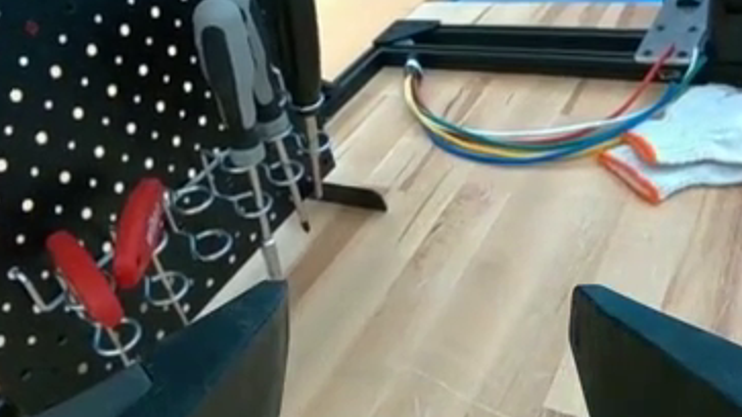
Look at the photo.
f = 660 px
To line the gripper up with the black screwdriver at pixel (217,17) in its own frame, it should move 9.1 cm left and 2.8 cm up.
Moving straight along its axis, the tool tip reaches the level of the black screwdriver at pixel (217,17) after 25.4 cm.
